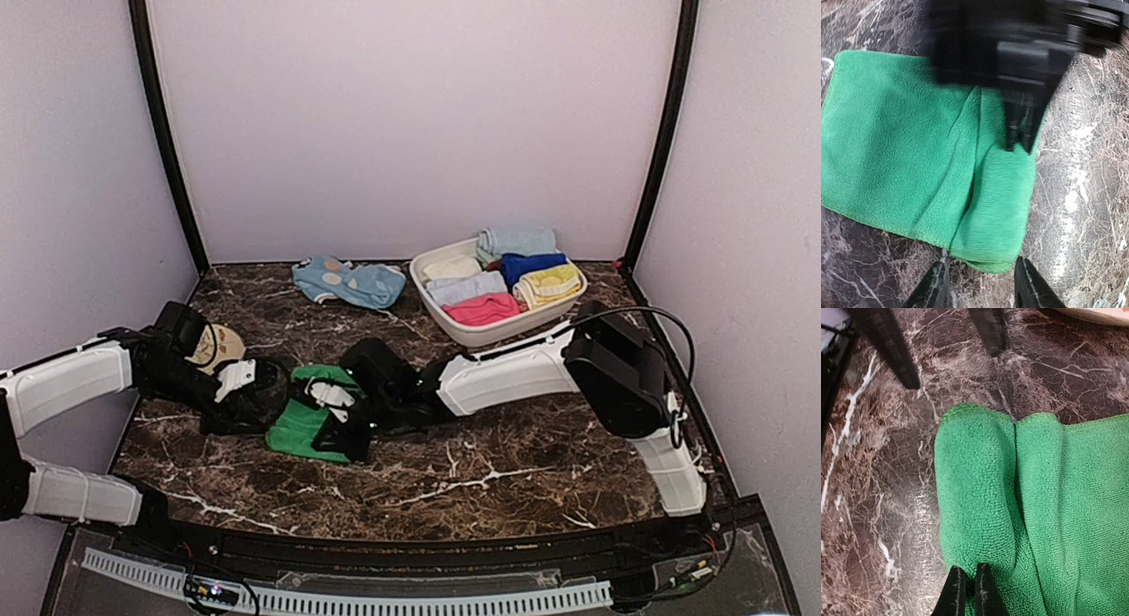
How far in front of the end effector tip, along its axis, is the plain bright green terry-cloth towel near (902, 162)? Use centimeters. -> 9 cm
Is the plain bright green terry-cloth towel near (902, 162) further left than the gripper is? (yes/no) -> Yes
